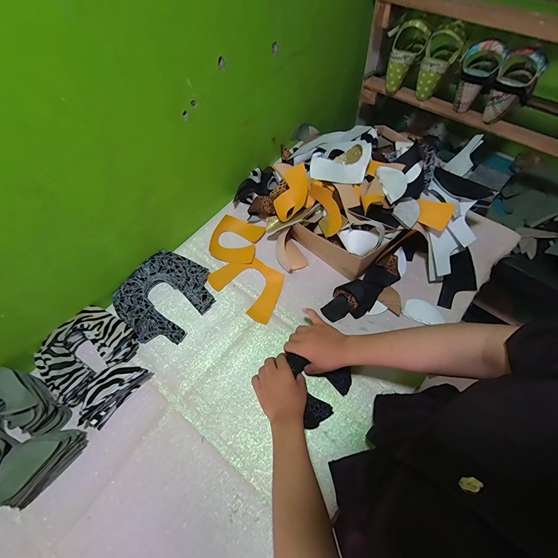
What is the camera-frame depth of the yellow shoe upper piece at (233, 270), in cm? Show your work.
Edge pixels: (209, 274), (272, 314)
Physical span parallel to the image plane ≈ 16.8 cm
Apparent span = √((272 - 209)² + (314 - 274)²) = 75 px
Focal length ≈ 290 px
Depth = focal length × physical span / apparent span = 290 × 16.8 / 75 = 65.0 cm
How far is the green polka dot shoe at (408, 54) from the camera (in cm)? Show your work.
Edge pixels: (419, 18), (388, 94)
Physical span parallel to the image plane ≈ 20.6 cm
Apparent span = √((419 - 388)² + (94 - 18)²) = 82 px
Depth = focal length × physical span / apparent span = 290 × 20.6 / 82 = 72.9 cm
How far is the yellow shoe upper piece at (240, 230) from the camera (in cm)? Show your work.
Edge pixels: (211, 235), (255, 250)
Physical span parallel to the image plane ≈ 11.2 cm
Apparent span = √((255 - 211)² + (250 - 235)²) = 46 px
Depth = focal length × physical span / apparent span = 290 × 11.2 / 46 = 70.6 cm
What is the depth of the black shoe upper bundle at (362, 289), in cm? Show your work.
Edge pixels: (324, 317), (399, 270)
Physical span parallel to the image plane ≈ 19.0 cm
Apparent span = √((399 - 324)² + (317 - 270)²) = 89 px
Depth = focal length × physical span / apparent span = 290 × 19.0 / 89 = 61.9 cm
